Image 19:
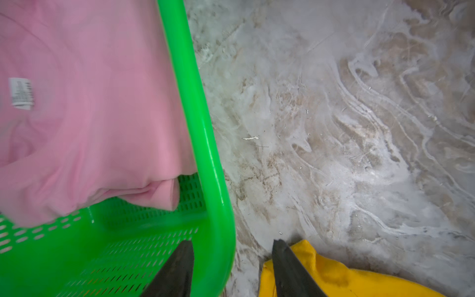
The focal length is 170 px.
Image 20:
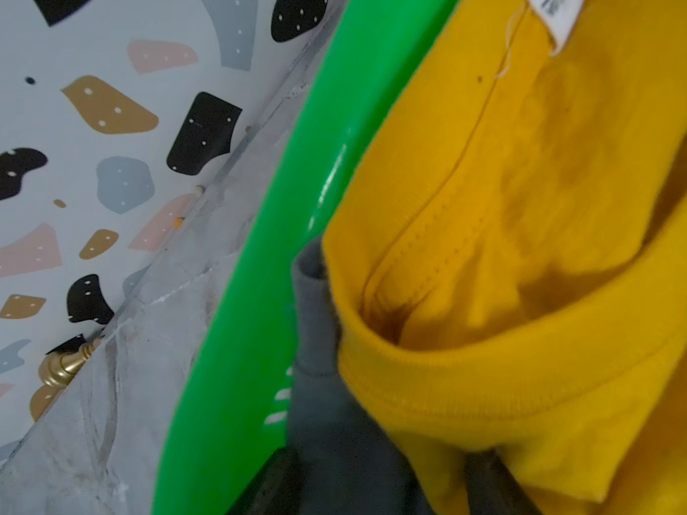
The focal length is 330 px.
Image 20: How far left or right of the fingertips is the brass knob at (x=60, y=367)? 250 millimetres left
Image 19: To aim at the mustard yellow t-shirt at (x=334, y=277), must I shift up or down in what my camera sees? Down
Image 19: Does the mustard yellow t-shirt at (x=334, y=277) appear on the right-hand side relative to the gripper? Yes
